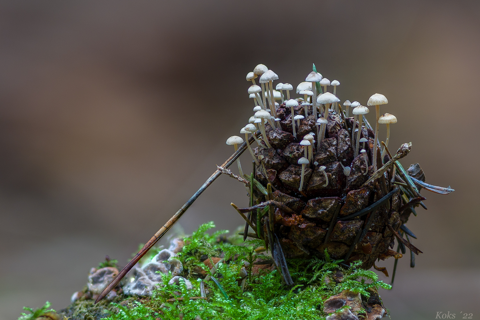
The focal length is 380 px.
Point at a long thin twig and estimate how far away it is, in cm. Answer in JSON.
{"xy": [172, 220], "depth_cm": 8.6}
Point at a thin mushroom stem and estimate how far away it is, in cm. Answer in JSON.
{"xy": [376, 136], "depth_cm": 8.1}
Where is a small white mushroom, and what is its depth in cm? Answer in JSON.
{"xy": [377, 104], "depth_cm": 7.8}
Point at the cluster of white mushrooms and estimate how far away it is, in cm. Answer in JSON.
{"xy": [316, 109], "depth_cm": 8.8}
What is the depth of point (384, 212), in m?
0.08
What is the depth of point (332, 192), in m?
0.08
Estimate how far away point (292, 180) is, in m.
0.08
